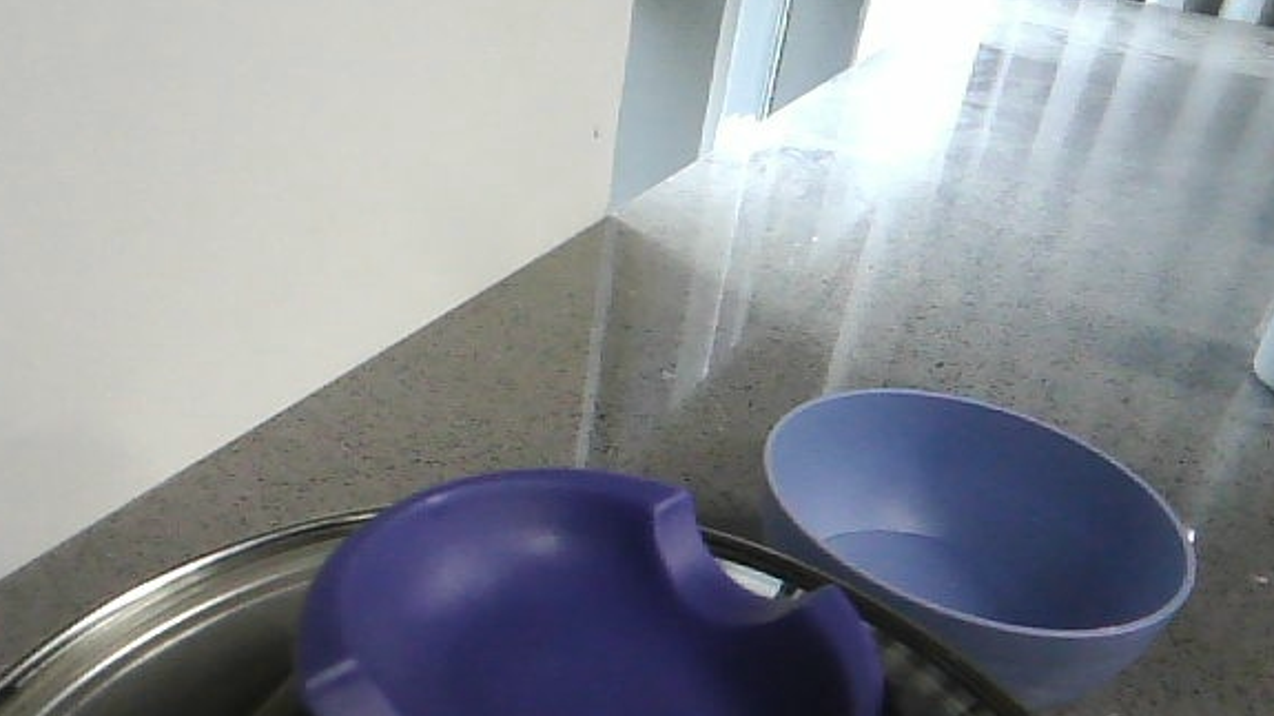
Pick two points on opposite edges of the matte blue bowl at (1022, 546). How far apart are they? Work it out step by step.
Actual size ≈ 15.2 cm
Opposite edges: (795, 409), (1154, 634)
Apparent size = √((1154 - 795)² + (634 - 409)²) = 424 px
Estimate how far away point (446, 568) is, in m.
0.124
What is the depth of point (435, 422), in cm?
49.1
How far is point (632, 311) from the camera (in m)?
0.615
